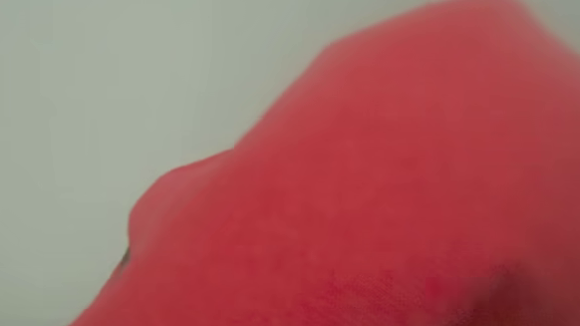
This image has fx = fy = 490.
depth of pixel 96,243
27.3 inches

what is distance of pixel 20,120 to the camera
23.1 inches

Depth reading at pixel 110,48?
24.8 inches

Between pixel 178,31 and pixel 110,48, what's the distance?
4.0 inches

